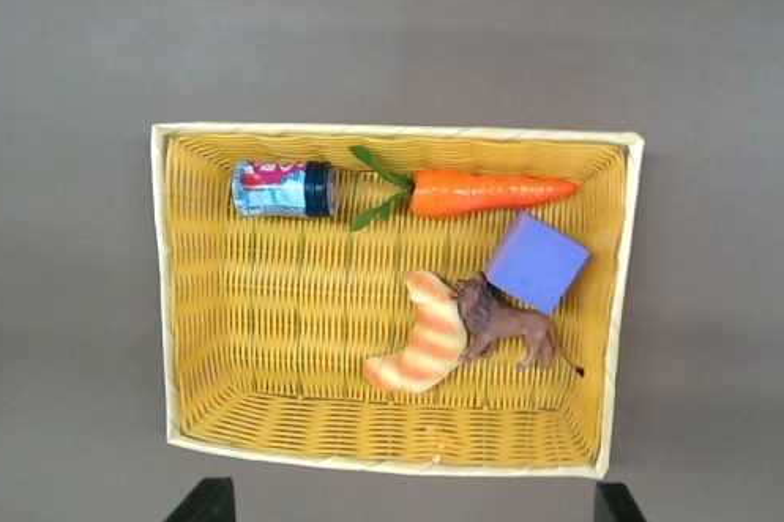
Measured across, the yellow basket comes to 14.9 in.
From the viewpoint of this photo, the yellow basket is 22.2 in away.
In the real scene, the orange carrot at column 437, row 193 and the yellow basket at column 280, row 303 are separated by 7.3 in, point to point.
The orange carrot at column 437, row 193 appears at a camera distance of 20.0 in.
